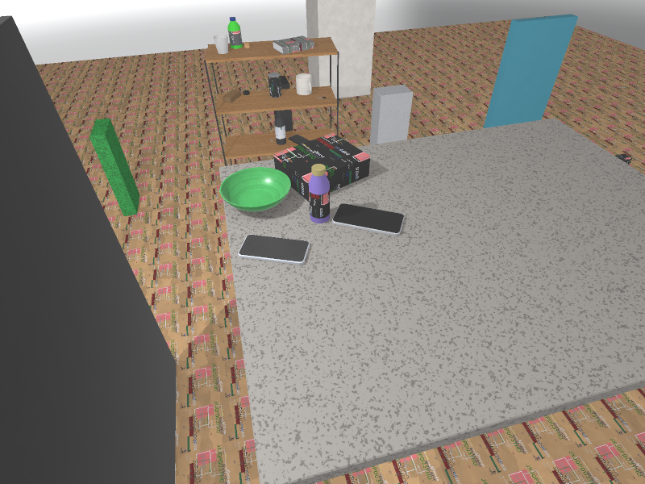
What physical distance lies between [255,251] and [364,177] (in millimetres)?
386

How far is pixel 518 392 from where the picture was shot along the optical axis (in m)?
0.631

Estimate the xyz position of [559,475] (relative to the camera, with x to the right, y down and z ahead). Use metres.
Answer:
(0.784, 0.773, 1.346)

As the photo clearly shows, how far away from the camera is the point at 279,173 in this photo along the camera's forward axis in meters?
1.041

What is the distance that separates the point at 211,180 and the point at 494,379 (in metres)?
2.383

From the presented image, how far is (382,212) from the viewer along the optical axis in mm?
962

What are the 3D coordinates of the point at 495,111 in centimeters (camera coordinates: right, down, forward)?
(104.4, -78.6, 245.2)

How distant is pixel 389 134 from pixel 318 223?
6.577ft

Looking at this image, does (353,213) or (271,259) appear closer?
(271,259)

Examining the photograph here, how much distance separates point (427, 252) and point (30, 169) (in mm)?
809

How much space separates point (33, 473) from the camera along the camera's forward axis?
0.621m

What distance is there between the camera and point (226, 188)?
39.88 inches

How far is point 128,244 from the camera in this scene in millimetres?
2243

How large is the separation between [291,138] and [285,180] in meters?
1.567

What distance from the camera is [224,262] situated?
2125mm

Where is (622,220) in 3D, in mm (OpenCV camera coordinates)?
(692, -49, 937)

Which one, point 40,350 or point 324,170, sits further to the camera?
point 324,170

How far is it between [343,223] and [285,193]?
0.573ft

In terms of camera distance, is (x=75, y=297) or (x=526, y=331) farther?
(x=75, y=297)

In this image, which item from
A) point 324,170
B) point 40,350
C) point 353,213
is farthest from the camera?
point 353,213

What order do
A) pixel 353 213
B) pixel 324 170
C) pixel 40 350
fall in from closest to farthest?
pixel 40 350 → pixel 324 170 → pixel 353 213

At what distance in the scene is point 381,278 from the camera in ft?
2.674

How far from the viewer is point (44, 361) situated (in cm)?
70.9
